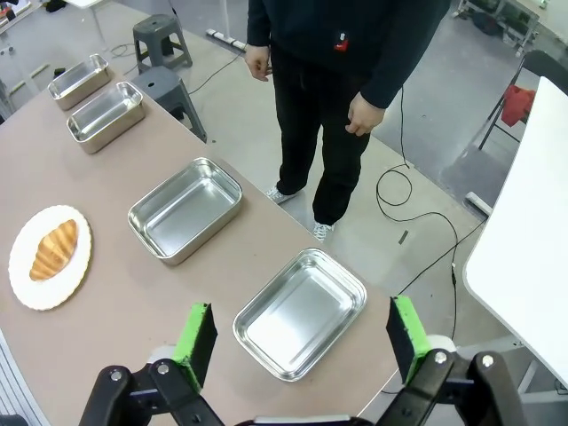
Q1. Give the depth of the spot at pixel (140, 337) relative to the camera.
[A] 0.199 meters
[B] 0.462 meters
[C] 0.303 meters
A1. B

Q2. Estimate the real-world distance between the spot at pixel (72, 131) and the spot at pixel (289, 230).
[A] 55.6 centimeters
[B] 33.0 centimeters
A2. A

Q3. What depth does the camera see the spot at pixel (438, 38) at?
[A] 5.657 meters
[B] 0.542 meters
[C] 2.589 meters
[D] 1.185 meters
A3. C

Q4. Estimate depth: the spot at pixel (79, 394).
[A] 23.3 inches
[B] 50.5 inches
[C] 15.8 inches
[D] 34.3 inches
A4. C

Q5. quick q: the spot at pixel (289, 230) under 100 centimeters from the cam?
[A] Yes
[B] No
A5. A

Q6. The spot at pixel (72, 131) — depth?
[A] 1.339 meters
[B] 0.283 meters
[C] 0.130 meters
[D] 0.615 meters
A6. D

